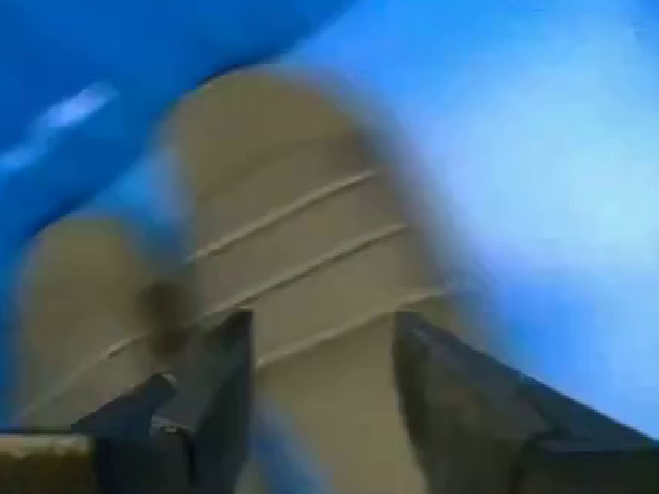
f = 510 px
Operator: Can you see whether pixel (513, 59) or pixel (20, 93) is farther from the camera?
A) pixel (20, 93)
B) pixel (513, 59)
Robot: B
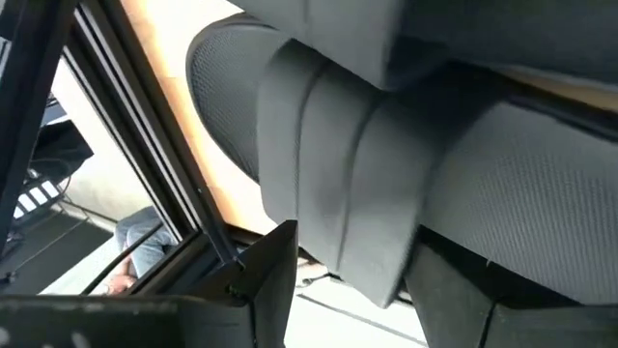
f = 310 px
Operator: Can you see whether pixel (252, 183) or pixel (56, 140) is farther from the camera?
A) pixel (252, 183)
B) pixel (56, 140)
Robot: B
